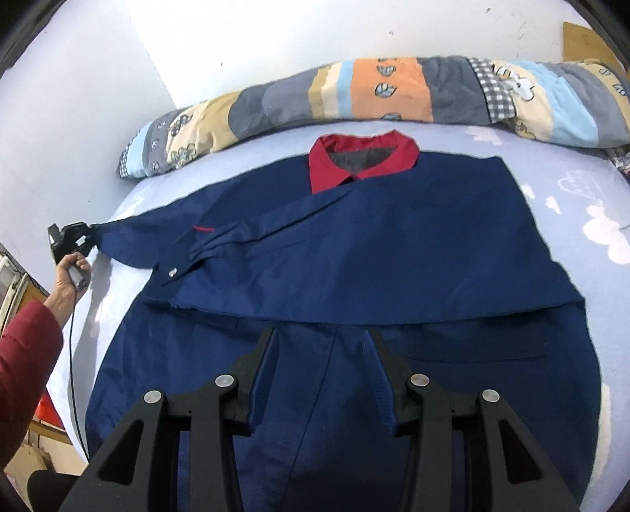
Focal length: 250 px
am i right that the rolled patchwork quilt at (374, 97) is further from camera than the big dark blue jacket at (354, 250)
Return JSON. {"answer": true}
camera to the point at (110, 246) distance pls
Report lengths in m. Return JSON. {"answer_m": 0.472}
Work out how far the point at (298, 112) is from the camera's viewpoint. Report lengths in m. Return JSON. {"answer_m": 0.497}
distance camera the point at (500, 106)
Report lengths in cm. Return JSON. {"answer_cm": 30.8}
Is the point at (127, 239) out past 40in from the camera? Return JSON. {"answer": false}
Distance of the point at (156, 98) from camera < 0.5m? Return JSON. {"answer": false}
